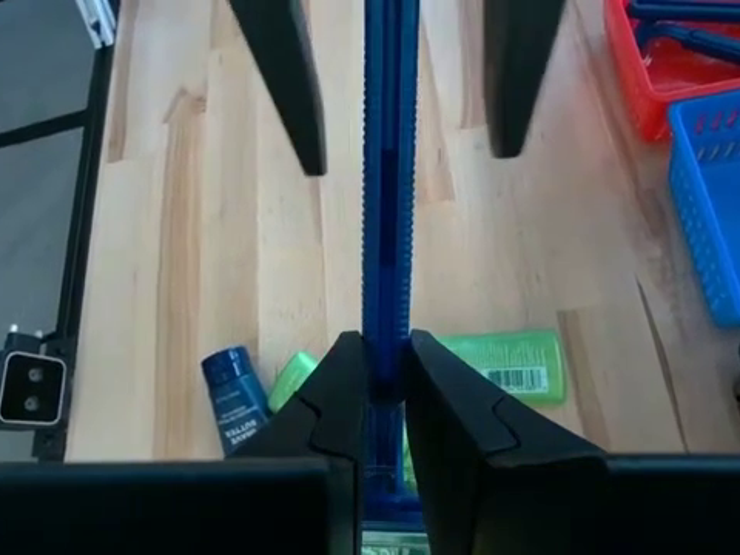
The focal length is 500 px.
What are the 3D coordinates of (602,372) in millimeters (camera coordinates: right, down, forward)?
(120, 49, 266)

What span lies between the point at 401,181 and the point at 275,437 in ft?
0.172

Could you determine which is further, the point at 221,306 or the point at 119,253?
the point at 119,253

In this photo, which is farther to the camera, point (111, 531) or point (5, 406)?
point (5, 406)

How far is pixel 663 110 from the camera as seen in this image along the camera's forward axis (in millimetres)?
253

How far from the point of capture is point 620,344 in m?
0.268

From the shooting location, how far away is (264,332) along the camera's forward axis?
316 millimetres

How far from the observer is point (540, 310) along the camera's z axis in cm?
28.2

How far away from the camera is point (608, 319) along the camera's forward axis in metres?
0.273

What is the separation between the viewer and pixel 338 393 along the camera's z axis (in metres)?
0.076

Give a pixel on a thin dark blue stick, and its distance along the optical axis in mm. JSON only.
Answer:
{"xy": [387, 170], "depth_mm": 94}

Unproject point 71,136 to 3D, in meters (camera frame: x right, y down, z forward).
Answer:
(-1.000, -0.473, 1.629)

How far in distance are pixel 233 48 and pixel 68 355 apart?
10.58 inches

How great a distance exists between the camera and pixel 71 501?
0.034m

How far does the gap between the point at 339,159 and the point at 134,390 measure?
0.678 feet

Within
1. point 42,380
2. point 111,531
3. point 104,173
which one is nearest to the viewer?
point 111,531

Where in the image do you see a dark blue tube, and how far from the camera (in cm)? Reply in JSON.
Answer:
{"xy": [233, 393], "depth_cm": 28.1}

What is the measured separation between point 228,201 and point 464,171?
16.5 centimetres

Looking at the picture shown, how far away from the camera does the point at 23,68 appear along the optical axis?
182.1cm
